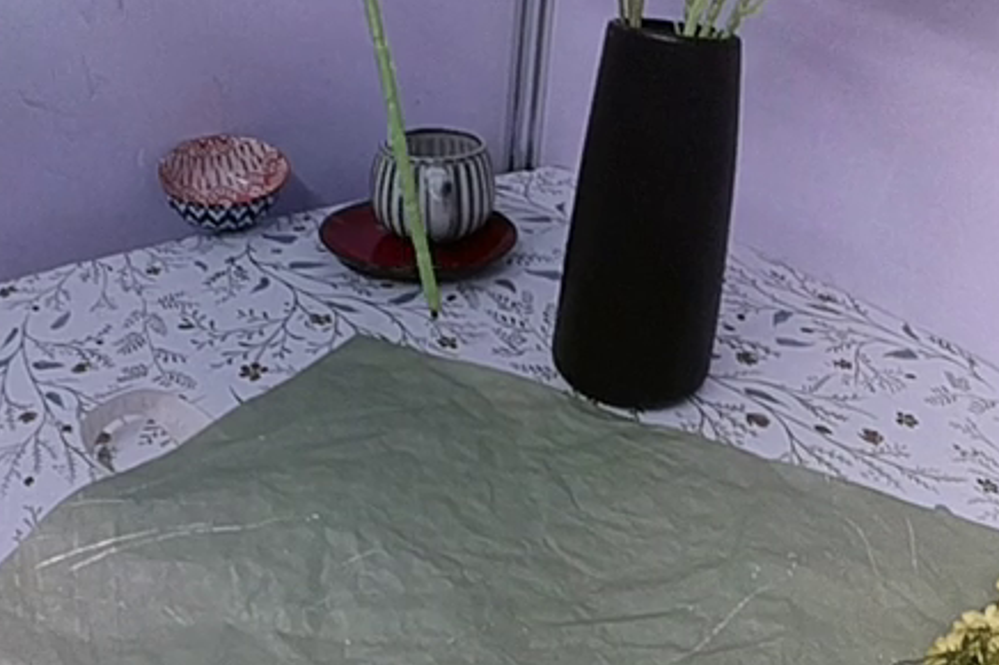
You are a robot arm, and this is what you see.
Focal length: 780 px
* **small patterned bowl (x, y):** (225, 175)
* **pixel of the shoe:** No shoe in view.
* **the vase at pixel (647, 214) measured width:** 0.087 m.
